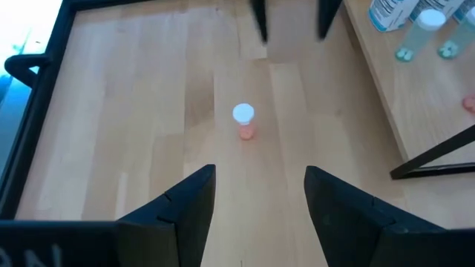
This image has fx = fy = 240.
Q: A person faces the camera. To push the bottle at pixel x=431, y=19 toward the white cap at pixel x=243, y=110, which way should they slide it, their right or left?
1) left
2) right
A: 2
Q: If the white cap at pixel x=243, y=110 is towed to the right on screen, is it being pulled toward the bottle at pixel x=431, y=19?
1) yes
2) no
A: 1
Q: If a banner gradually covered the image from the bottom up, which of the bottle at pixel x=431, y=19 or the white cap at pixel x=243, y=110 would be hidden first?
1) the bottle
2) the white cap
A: 2
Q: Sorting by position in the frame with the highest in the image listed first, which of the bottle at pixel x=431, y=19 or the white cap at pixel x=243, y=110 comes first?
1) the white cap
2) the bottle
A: 2
